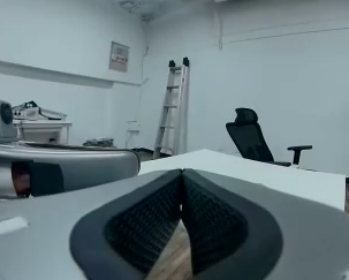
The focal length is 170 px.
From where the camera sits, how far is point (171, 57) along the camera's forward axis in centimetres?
294.2

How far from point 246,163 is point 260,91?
1761 mm

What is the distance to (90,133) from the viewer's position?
2810 millimetres

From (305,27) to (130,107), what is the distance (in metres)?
3.265

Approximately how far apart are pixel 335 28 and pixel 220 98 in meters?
1.942

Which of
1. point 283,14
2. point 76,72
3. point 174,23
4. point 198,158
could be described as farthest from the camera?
point 174,23

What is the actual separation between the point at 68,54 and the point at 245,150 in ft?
8.780

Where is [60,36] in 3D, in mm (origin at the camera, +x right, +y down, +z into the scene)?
(-1720, -1390, 1995)

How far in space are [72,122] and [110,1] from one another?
7.376 ft

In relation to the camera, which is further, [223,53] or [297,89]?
[223,53]

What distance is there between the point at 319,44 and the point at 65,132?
148.66 inches

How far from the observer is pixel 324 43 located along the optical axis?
156.5cm

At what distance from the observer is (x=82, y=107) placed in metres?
2.608

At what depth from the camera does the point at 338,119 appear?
1.680 m

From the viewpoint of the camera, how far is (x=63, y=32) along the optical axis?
2.019 meters

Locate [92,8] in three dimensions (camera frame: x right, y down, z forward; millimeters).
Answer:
(-1440, -2089, 2219)

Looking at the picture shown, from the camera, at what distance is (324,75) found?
1.674 m

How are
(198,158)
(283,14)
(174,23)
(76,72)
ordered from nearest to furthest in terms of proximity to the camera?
(198,158), (283,14), (76,72), (174,23)

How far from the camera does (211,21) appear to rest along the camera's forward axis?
94.90 inches

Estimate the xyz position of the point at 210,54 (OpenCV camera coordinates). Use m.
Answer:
(0.581, -1.354, 2.537)

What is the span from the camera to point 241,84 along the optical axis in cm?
234.2

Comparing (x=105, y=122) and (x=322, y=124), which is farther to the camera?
(x=105, y=122)

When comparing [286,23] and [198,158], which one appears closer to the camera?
[198,158]
